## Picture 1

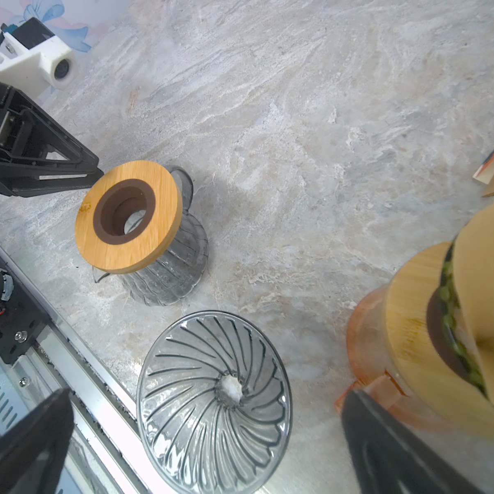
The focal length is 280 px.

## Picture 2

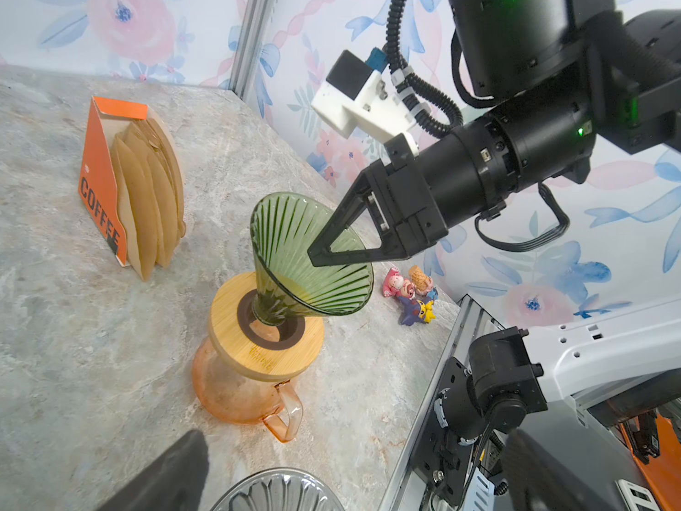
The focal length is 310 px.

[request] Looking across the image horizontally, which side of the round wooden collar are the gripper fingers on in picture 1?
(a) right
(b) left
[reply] a
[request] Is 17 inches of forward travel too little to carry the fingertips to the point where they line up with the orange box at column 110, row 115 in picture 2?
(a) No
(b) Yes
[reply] a
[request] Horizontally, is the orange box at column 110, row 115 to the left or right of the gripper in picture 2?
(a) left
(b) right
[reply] a
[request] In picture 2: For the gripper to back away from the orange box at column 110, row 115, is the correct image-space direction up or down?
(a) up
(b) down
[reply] b
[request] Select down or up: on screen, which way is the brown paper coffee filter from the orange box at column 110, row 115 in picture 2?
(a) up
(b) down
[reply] b
